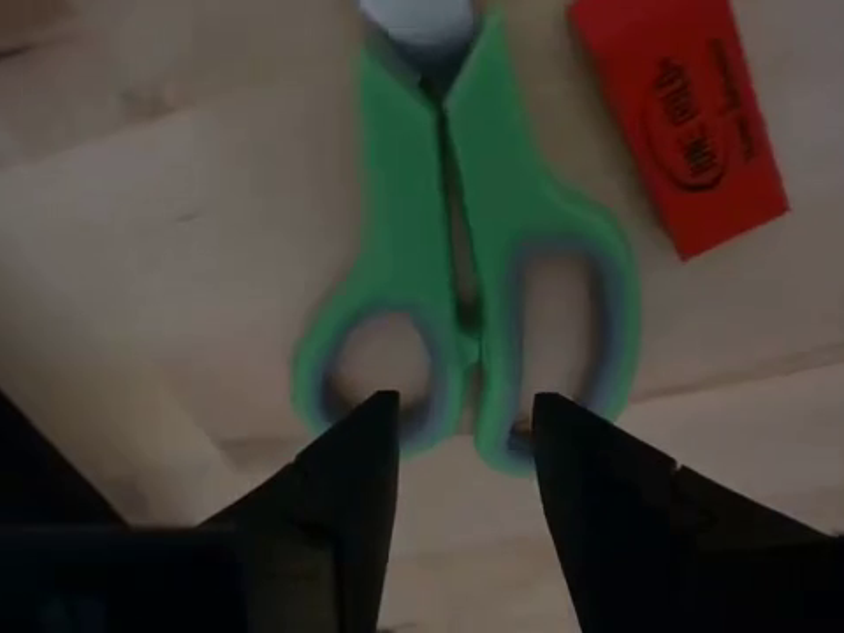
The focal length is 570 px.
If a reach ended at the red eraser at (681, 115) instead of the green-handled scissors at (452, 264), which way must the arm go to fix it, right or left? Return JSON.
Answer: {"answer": "left"}
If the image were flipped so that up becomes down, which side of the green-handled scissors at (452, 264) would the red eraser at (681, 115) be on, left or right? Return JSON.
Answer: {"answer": "right"}
